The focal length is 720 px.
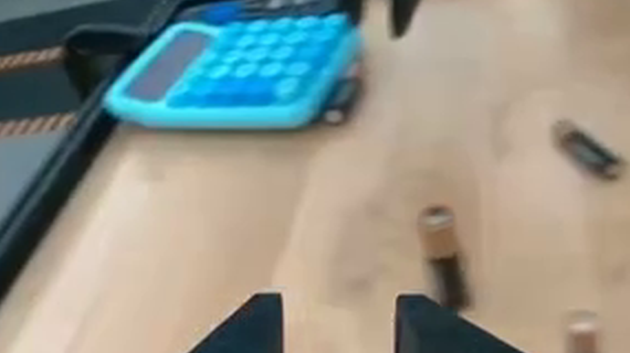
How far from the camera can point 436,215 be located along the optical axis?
0.276m

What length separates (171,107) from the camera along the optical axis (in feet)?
1.514

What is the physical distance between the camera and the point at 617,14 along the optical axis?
442 mm

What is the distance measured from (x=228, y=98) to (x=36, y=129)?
7.199ft

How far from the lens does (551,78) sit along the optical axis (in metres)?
0.409

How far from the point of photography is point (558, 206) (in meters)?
0.330

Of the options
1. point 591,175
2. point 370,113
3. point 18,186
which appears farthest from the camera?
point 18,186

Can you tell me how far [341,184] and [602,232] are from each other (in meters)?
0.133

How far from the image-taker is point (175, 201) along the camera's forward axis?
1.355 feet

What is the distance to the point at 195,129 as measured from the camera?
0.470 m

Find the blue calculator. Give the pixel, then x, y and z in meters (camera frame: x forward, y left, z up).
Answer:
(237, 71), at (0.461, 0.050, 0.067)

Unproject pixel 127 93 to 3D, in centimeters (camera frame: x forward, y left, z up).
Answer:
(48.3, 12.8, 5.6)

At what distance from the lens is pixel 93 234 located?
40.9 centimetres

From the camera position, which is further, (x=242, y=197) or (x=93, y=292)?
(x=242, y=197)

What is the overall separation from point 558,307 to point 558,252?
0.031 meters

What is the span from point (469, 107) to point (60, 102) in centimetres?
236.5

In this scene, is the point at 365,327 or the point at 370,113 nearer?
the point at 365,327

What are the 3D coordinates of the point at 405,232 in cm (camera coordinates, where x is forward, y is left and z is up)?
(34.3, -4.3, -2.7)
